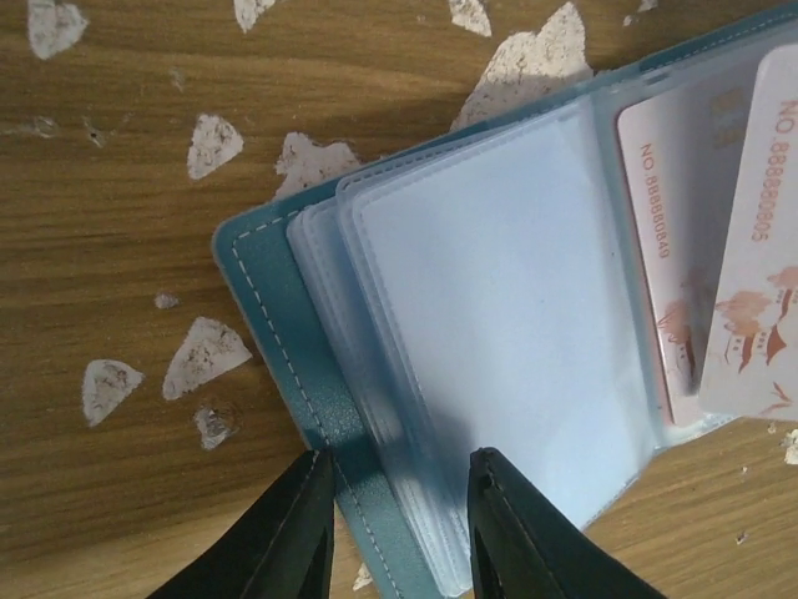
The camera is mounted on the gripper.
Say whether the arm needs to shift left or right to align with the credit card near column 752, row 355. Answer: right
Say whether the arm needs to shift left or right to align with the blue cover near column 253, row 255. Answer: left
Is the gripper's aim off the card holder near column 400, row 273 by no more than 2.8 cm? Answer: no
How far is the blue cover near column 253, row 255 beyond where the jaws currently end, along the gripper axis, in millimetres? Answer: 6 mm
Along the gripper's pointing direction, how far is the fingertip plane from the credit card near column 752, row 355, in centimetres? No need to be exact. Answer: 2 cm
